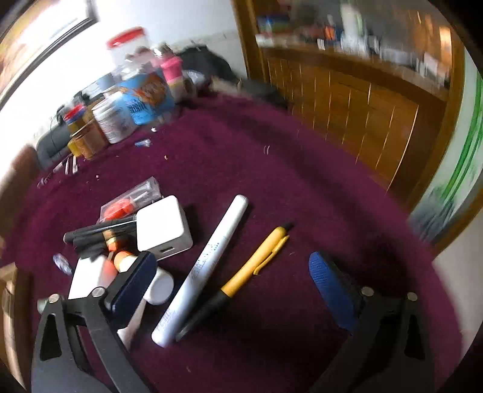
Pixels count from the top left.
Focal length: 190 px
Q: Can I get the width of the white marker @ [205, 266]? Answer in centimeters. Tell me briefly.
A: In reality, the white marker @ [205, 266] is 1.5 centimeters wide.
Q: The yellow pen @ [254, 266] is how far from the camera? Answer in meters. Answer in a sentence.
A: The estimated depth of the yellow pen @ [254, 266] from the camera is 0.132 meters.
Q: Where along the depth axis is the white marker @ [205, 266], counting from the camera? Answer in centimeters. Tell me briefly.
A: The white marker @ [205, 266] sits 13.2 centimeters from the camera.
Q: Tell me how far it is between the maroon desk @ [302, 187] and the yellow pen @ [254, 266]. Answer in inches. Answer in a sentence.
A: The distance of the maroon desk @ [302, 187] from the yellow pen @ [254, 266] is about 3.7 inches.
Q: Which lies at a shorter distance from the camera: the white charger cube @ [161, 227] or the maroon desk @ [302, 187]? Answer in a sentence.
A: Looking at the white charger cube @ [161, 227] and the maroon desk @ [302, 187], what sits nearer the lens is the white charger cube.
